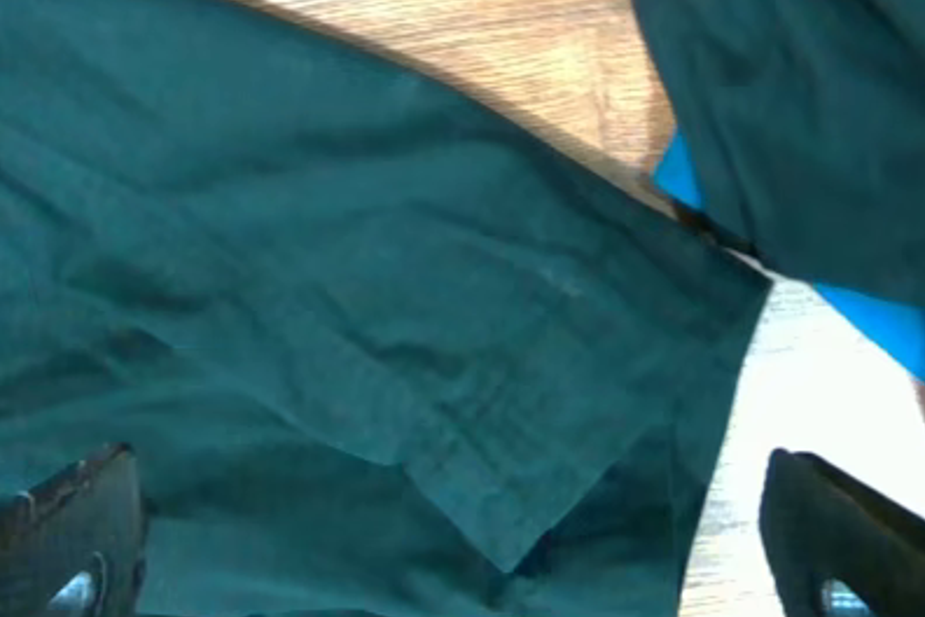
- Are my fingertips within 100mm of the cloth at [120, 220]?
- nope
- How far forward of the tool tip is the black fabric at [874, 1], along the tool axis?
- 178mm
- How much should the hand move in the plane perpendicular to the gripper's axis to point right at the black fabric at [874, 1]?
- 130mm to the right, 30mm up
